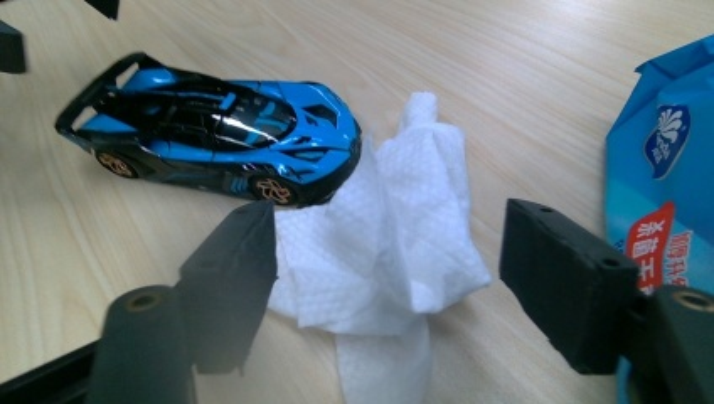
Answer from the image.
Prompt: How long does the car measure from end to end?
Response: 6.0 inches

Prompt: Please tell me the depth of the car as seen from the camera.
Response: 6.7 inches

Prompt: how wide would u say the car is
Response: 2.3 inches

